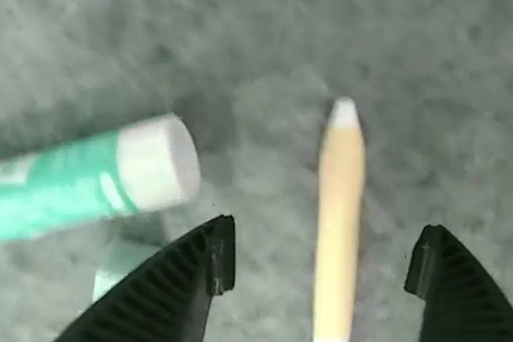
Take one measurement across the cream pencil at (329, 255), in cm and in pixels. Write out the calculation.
Physical size ≈ 1.2 cm
Opposite edges: (315, 255), (357, 256)
Size in pixels = sqrt((357 - 315)^2 + (256 - 255)^2) = 42 px
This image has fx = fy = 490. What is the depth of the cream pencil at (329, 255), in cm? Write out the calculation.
Distance from the camera = focal length * physical size / size in pixels = 490 * 1.2 / 42 = 14.0 cm
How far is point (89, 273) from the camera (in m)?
0.15
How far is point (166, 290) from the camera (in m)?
0.10
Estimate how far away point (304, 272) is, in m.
0.14
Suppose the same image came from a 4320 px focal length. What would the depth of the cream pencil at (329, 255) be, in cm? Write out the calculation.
Distance from the camera = focal length * physical size / size in pixels = 4320 * 1.2 / 42 = 123.4 cm
